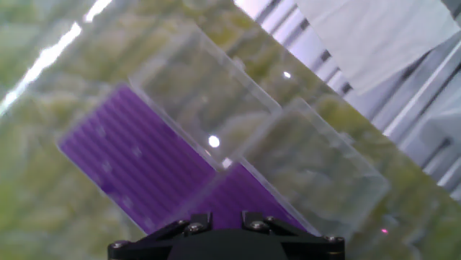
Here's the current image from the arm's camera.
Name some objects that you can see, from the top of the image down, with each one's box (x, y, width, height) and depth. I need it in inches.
1. white cloth: [296, 0, 164, 93]; 13.5 in
2. clear plastic container: [130, 26, 151, 144]; 13.0 in
3. purple plastic tray: [58, 86, 243, 147]; 11.0 in
4. clear plastic container: [238, 99, 152, 139]; 12.9 in

